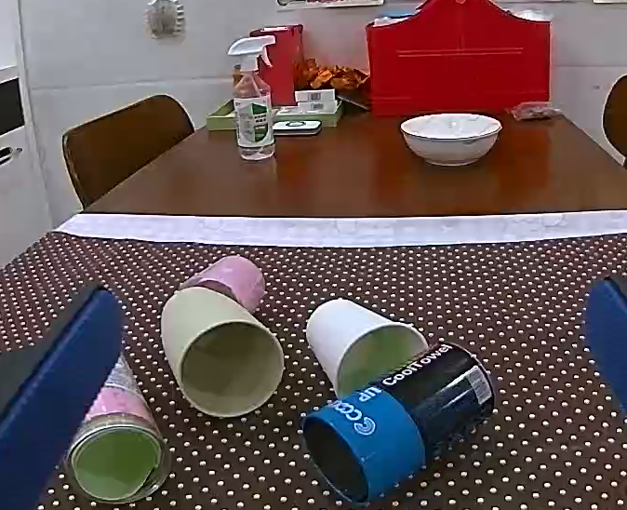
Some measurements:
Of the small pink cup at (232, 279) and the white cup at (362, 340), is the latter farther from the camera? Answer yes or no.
no
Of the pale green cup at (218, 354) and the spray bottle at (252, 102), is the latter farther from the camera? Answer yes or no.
yes
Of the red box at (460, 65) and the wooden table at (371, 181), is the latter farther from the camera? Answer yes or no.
no
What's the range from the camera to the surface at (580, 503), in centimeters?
31.2 cm, roughly.
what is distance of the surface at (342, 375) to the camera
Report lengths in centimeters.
About 39.7 cm.
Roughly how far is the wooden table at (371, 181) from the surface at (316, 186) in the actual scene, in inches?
I get 3.3 in.
